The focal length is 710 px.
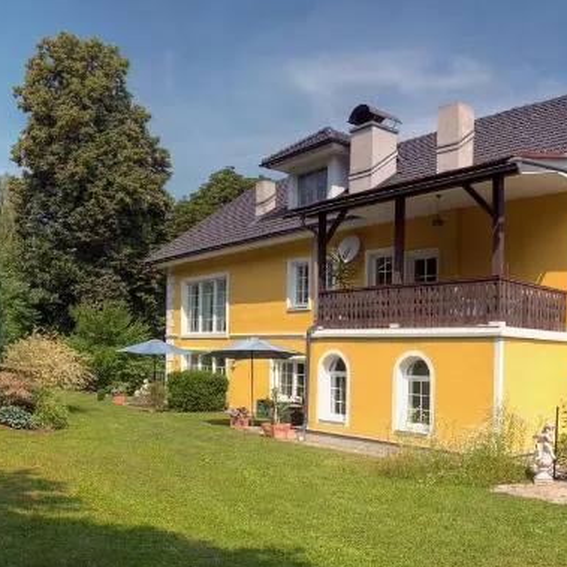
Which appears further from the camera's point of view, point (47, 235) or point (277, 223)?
point (47, 235)

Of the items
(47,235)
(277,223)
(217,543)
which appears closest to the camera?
(217,543)

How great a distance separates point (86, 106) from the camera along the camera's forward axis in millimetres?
34211

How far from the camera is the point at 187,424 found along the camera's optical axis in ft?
60.9

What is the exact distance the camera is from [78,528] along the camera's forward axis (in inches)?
285

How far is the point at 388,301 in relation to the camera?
14.5m

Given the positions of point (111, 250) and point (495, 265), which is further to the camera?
point (111, 250)

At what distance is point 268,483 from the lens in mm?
10042

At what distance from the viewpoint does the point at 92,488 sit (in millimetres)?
9321

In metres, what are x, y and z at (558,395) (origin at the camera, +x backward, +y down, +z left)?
(-13.51, 2.19, -5.38)

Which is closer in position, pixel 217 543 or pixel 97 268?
pixel 217 543

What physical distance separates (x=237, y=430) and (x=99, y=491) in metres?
8.55

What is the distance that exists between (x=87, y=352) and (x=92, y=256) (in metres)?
8.05

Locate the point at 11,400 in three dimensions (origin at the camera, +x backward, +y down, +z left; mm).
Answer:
(-15568, 2505, 5782)

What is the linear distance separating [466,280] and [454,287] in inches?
15.0

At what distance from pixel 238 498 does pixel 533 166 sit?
7879 millimetres

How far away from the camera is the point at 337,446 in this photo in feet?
49.3

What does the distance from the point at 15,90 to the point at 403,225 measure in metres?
25.7

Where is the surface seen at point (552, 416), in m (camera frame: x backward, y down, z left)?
(-13.25, 2.55, -5.17)

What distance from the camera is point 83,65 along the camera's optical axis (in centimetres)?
3447

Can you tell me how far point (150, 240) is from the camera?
36006 mm

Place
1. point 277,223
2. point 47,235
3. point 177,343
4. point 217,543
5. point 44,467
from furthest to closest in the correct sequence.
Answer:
1. point 47,235
2. point 177,343
3. point 277,223
4. point 44,467
5. point 217,543

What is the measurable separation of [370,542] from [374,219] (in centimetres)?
1211
